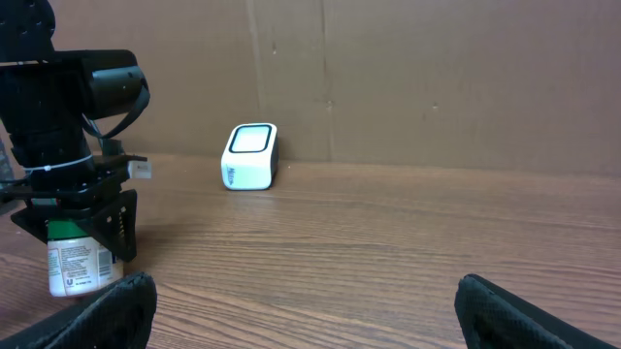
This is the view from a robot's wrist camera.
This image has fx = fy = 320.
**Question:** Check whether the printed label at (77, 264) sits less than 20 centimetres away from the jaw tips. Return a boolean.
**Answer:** false

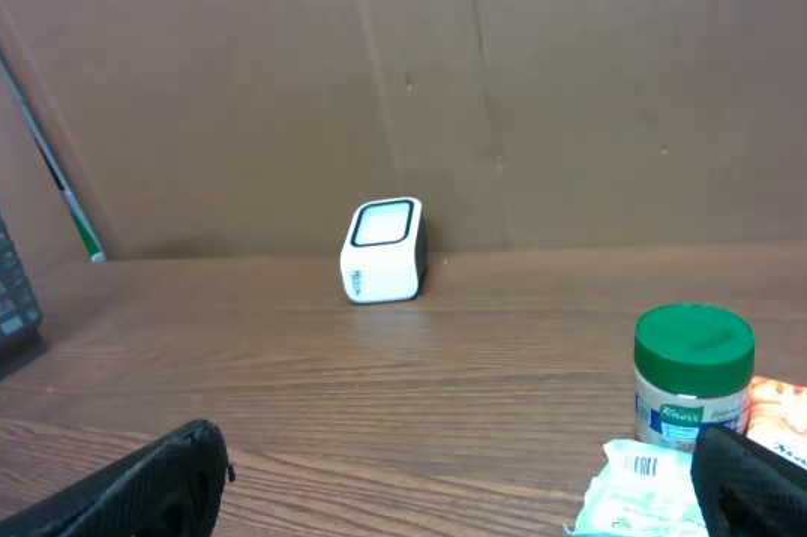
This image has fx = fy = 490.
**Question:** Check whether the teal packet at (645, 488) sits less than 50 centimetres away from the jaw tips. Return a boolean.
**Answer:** true

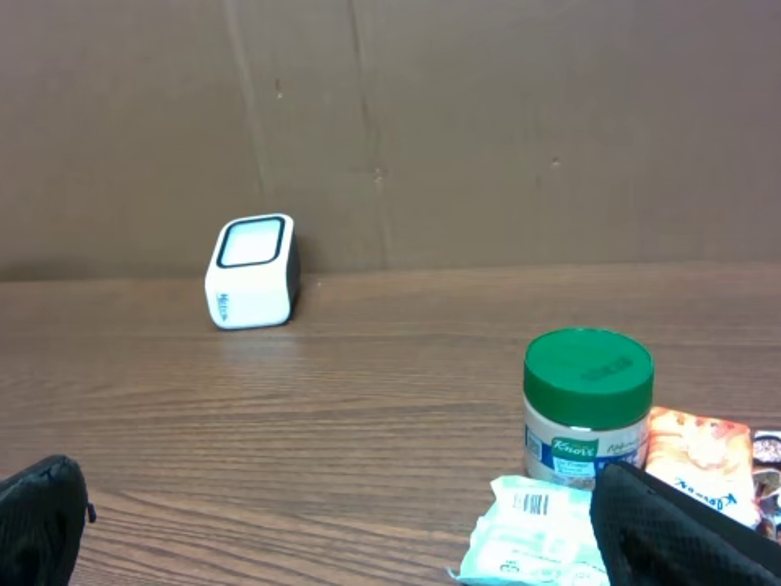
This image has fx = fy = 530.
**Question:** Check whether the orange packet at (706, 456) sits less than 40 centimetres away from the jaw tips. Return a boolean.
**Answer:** true

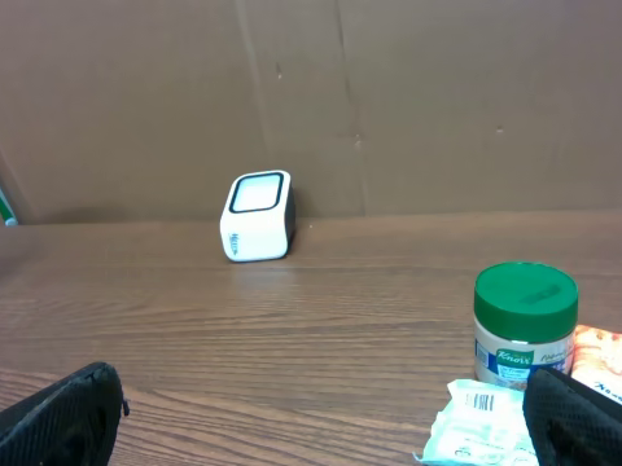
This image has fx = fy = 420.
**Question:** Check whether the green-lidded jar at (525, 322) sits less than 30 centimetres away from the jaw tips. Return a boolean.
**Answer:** true

